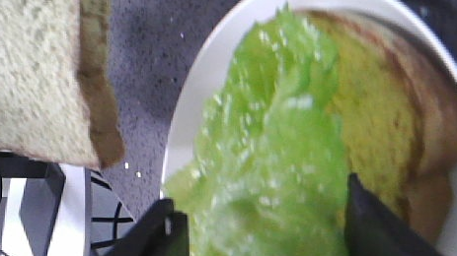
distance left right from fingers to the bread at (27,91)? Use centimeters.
left 10.5
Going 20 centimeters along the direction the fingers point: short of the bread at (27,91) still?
no
